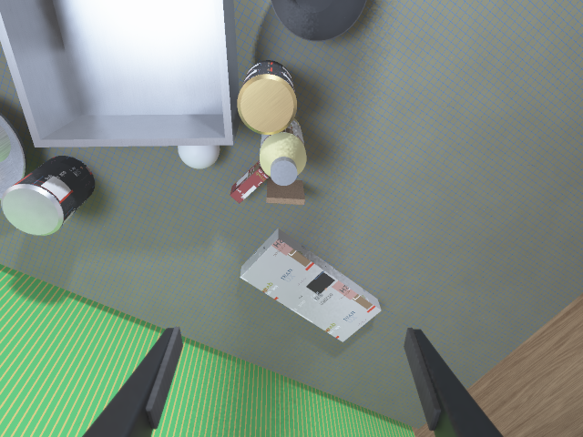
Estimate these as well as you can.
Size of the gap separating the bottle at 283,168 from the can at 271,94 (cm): 0.7 cm
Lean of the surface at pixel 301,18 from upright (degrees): 39°
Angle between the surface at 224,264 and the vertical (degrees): 90°
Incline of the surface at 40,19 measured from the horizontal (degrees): 90°
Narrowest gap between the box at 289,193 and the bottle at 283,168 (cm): 4.3 cm
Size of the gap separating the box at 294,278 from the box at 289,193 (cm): 7.8 cm
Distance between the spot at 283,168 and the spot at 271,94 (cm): 8.1 cm
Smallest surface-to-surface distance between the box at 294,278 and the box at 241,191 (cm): 8.4 cm
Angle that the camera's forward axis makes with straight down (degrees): 29°
